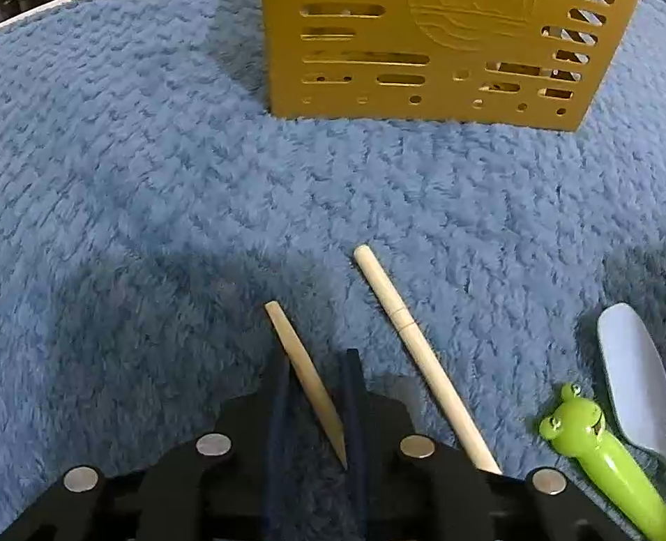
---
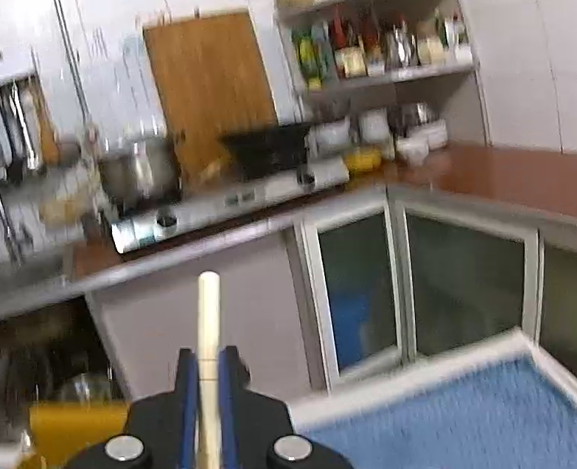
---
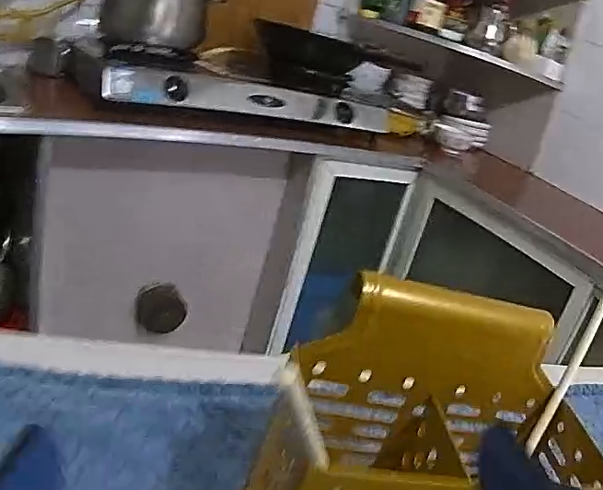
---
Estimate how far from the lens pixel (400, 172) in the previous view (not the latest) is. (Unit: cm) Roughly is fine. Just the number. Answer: 146
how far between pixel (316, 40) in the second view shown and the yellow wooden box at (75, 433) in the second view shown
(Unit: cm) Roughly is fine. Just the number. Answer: 172
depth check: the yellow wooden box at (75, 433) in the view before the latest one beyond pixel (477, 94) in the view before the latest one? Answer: no
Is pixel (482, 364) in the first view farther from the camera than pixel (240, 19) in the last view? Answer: no
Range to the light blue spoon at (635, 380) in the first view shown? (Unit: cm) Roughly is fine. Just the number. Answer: 12
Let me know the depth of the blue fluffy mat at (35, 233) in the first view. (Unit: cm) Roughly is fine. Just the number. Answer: 14
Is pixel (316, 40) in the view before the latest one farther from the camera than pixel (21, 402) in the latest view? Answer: yes
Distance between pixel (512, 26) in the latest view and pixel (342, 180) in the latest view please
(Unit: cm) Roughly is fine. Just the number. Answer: 85
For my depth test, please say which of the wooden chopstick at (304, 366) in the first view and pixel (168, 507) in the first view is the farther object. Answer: wooden chopstick at (304, 366) in the first view
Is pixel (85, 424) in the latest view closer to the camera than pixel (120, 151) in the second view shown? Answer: yes
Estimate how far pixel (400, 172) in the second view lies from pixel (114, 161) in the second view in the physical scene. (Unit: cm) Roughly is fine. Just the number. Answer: 89
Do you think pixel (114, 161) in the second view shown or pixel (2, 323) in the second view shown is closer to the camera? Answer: pixel (2, 323) in the second view shown
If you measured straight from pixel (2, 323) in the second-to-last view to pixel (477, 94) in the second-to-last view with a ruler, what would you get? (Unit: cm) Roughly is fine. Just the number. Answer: 177
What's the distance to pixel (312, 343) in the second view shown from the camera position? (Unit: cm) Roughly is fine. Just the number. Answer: 141
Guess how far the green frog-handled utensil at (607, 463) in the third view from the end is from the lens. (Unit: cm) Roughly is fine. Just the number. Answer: 10
